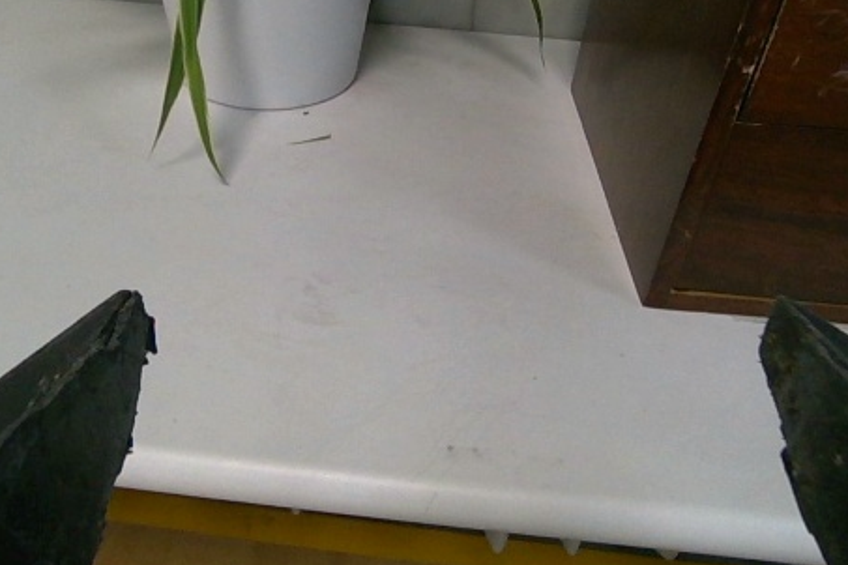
Where in the image do you see the striped green plant, and how far from the camera (in cm)? Write "N/A" for anything that's not in the picture.
Answer:
(272, 2), 49.7 cm
